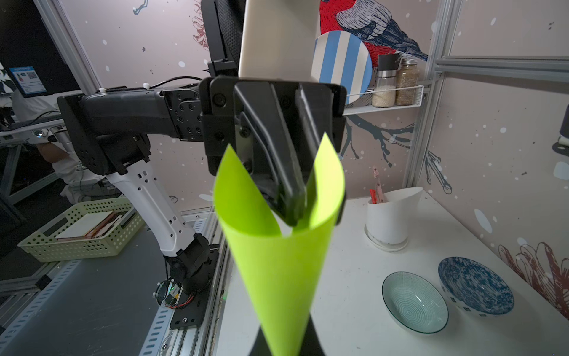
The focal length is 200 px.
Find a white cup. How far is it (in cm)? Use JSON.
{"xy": [390, 215], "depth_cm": 50.0}
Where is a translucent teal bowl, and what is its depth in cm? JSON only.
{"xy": [415, 304], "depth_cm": 41.6}
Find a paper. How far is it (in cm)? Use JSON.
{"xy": [283, 289], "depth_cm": 4.5}
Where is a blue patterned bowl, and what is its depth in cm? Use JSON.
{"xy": [475, 288], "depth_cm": 44.1}
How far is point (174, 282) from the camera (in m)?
0.49
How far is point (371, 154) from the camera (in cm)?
76.5
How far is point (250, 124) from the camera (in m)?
0.10
